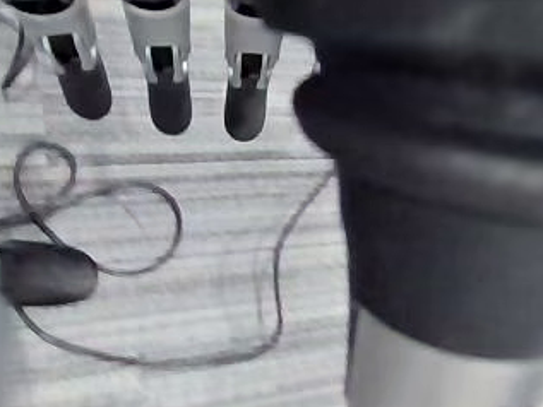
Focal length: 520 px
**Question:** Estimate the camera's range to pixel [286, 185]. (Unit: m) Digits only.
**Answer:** 0.621

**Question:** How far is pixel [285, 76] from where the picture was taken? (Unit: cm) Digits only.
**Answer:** 65.5

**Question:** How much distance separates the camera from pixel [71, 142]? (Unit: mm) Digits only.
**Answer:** 531

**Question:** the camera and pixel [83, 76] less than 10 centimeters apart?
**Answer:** No.

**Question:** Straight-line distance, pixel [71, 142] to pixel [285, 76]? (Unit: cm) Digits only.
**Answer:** 27.7

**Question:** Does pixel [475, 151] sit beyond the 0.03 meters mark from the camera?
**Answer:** Yes.

